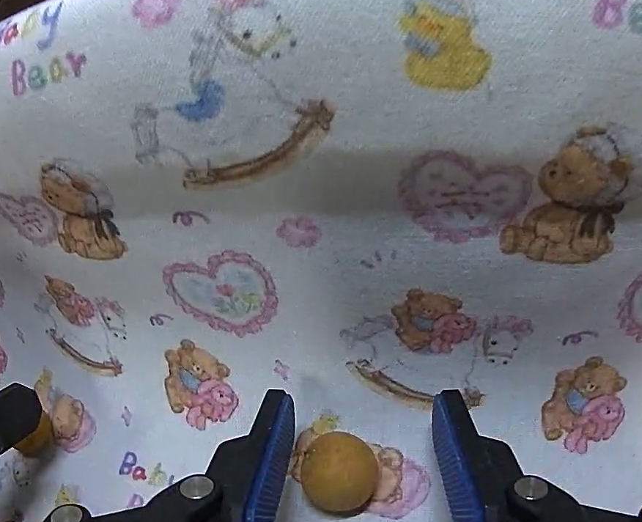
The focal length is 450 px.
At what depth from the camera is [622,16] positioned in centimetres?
6.0

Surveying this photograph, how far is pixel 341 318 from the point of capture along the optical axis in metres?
0.126

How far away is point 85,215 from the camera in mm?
120

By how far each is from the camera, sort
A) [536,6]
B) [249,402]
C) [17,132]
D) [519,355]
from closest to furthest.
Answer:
1. [536,6]
2. [17,132]
3. [519,355]
4. [249,402]

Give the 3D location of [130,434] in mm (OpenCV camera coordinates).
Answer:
(-76, 67, 157)

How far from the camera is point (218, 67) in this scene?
8.3 centimetres

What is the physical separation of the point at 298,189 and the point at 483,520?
7.8 centimetres

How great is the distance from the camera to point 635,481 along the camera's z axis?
0.352 ft

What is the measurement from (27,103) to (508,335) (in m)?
0.145

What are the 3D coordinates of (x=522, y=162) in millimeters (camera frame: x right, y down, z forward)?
(41, -21, 85)

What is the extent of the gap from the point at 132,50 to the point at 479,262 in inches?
3.69

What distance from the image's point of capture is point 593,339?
11.1cm

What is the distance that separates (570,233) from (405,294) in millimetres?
45

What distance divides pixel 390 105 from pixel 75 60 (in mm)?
72

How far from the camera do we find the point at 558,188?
0.087m

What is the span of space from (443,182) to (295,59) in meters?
0.040

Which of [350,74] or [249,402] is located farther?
[249,402]

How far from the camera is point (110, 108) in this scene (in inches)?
3.63

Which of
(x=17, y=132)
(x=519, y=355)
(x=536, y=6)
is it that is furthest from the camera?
(x=519, y=355)

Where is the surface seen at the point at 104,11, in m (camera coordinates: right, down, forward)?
(-0.048, -0.054, 0.079)

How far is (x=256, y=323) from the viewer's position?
0.443ft

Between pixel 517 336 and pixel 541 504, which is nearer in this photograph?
pixel 541 504

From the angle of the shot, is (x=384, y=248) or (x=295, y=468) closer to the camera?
(x=384, y=248)
